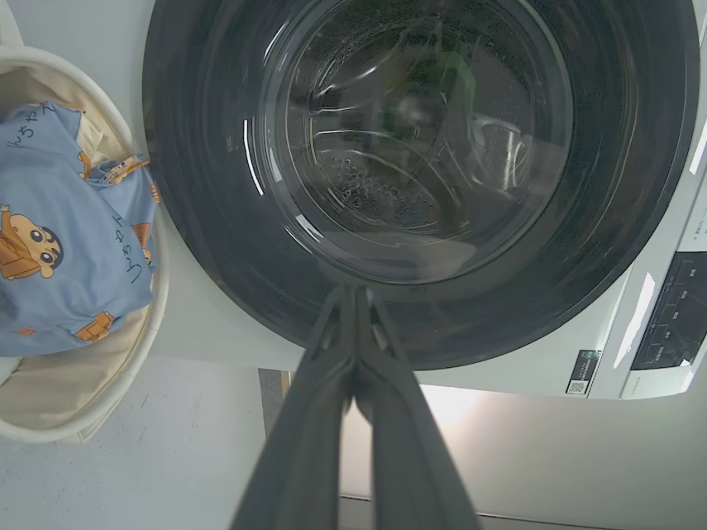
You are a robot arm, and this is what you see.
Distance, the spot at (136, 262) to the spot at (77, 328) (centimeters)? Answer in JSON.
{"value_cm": 7.2}
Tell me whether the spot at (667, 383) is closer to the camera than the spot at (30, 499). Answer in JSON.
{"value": true}
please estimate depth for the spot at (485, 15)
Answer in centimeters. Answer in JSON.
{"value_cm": 36.5}
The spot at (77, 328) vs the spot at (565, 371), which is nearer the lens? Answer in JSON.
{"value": "spot at (77, 328)"}
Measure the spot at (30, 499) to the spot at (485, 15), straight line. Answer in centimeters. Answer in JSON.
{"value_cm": 84.2}
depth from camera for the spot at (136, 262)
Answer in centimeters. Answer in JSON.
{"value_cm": 37.1}
